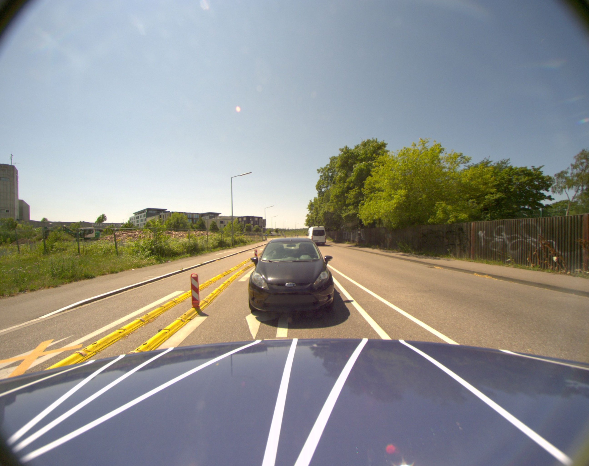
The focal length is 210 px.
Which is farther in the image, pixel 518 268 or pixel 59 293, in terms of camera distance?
pixel 518 268

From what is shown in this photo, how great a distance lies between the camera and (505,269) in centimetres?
890

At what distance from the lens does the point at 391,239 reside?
1867 cm

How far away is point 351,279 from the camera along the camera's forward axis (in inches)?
299

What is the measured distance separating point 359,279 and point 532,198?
5757 cm

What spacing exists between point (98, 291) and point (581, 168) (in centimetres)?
8097

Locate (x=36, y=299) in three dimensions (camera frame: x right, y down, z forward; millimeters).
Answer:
(-7087, 1736, 5653)

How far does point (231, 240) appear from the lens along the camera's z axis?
1039 inches

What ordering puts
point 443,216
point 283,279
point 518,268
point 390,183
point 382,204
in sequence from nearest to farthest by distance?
point 283,279, point 518,268, point 443,216, point 390,183, point 382,204

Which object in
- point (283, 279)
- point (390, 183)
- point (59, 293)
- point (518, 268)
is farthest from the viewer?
point (390, 183)

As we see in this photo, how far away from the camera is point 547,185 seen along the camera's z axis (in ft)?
141

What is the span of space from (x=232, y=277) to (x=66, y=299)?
4522mm

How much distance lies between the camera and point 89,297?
5669 millimetres

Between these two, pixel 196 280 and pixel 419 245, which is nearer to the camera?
pixel 196 280

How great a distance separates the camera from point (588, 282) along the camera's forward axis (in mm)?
6448

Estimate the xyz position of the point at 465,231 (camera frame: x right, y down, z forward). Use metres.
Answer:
(9.28, -0.21, 11.33)

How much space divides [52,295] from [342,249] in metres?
20.5

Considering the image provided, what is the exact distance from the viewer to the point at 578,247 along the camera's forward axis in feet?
23.0

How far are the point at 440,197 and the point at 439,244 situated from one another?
14.9ft

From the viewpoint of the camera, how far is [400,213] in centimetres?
1457

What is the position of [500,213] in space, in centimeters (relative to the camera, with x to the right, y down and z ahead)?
(4395, -475, 4440)

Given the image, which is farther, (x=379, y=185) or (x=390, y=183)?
(x=379, y=185)

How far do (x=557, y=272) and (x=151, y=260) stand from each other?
17.5 m
